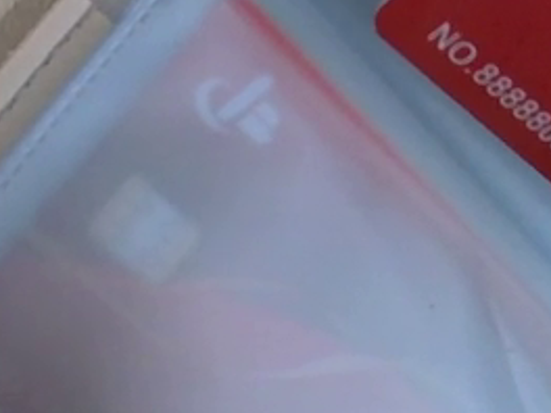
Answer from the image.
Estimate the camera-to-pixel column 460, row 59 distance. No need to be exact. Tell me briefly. Roughly 9 centimetres.
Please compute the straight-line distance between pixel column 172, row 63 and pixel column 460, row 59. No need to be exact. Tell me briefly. Looks like 3 centimetres.
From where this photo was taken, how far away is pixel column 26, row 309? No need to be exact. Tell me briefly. Pixel column 26, row 309 sits about 9 centimetres away.
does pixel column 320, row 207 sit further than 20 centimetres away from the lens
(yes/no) No
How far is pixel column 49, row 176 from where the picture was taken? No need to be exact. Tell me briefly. Around 9 centimetres.
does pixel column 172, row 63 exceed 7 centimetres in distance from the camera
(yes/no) Yes
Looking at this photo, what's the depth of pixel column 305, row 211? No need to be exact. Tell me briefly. Approximately 10 centimetres.
